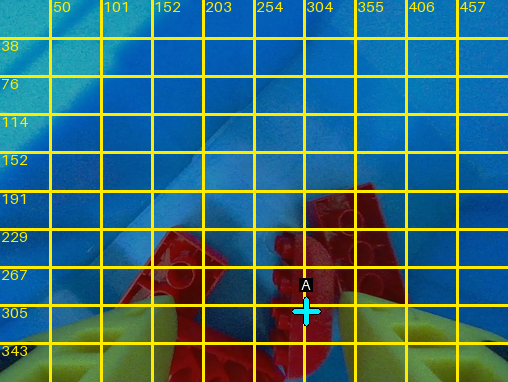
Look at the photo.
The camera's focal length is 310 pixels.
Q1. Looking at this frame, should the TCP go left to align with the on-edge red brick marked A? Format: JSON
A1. {"answer": false}

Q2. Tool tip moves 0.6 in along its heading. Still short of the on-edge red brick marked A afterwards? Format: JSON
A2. {"answer": true}

